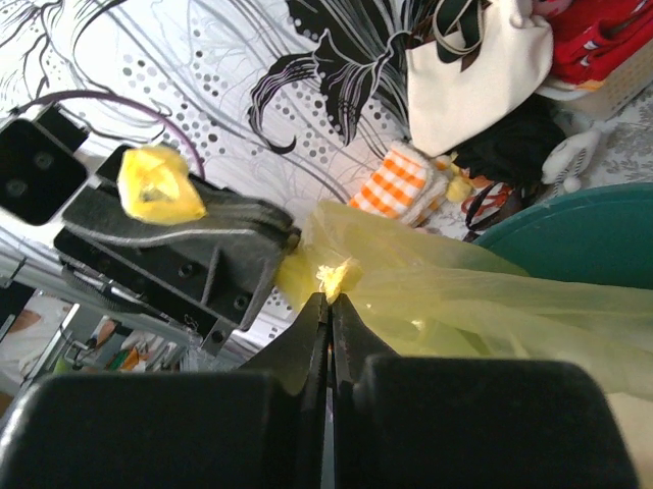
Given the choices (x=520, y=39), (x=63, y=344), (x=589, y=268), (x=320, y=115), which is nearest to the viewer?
(x=589, y=268)

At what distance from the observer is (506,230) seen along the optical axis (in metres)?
0.294

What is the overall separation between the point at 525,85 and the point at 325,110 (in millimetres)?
357

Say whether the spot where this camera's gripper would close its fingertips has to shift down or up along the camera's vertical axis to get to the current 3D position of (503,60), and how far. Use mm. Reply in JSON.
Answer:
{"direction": "up", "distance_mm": 296}

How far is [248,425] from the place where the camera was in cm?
3.2

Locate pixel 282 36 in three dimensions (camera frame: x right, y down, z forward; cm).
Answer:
(-7.9, -37.0, 67.9)

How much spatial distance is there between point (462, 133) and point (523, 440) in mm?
710

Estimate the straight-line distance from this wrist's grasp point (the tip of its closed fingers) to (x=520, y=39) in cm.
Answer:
55.0

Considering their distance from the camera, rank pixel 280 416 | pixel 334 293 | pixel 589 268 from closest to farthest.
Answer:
1. pixel 280 416
2. pixel 334 293
3. pixel 589 268

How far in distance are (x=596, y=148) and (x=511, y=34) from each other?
209mm

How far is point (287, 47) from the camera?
2.268ft

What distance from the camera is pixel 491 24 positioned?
24.17 inches

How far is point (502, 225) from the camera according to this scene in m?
0.293

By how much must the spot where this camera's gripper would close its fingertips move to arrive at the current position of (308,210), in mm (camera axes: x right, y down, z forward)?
(-41, -104, 705)

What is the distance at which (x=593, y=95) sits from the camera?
0.520 metres

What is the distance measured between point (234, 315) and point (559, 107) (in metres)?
0.616

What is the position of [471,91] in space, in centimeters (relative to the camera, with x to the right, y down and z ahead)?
(23.8, -26.4, 65.2)

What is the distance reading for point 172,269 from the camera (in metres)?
0.190

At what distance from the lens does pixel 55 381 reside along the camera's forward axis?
34 mm

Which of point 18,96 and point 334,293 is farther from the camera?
point 18,96

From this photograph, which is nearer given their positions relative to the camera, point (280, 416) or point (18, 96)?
point (280, 416)

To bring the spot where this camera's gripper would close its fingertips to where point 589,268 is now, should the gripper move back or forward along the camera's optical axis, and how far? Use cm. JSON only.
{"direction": "forward", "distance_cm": 14.5}

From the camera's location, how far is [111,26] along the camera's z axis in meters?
0.589

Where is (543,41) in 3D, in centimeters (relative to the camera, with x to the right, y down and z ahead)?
(29.2, -28.4, 53.1)

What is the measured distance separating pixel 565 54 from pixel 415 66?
270 mm

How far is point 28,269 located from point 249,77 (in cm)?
51.1

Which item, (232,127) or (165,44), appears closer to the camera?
(165,44)
